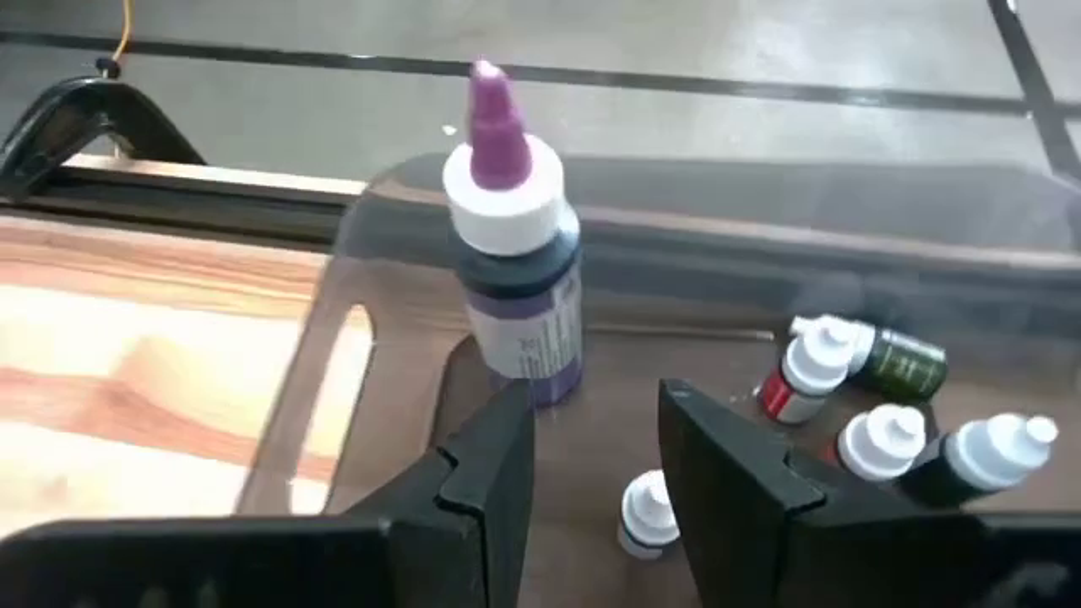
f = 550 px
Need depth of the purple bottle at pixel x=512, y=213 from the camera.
0.119 m.

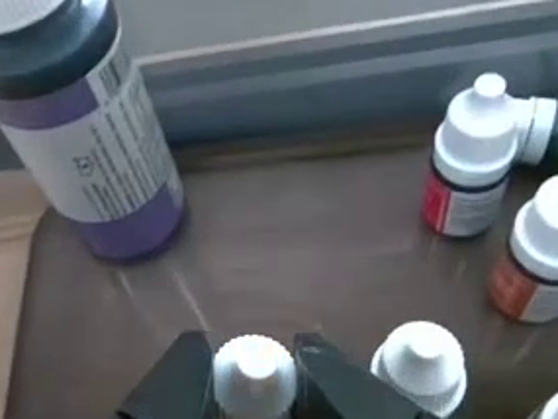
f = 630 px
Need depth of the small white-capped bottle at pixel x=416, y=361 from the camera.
0.114 m.

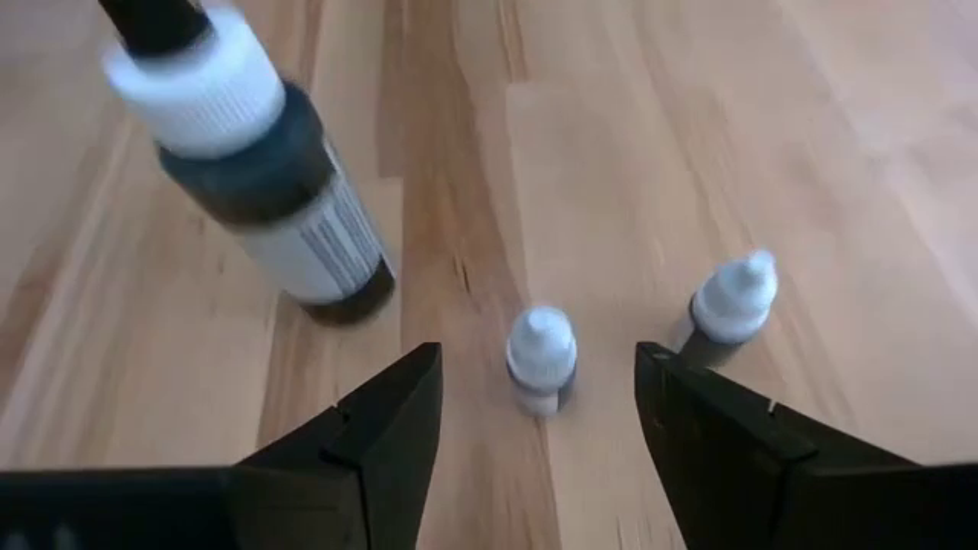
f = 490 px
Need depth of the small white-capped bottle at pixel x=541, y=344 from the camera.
0.111 m.

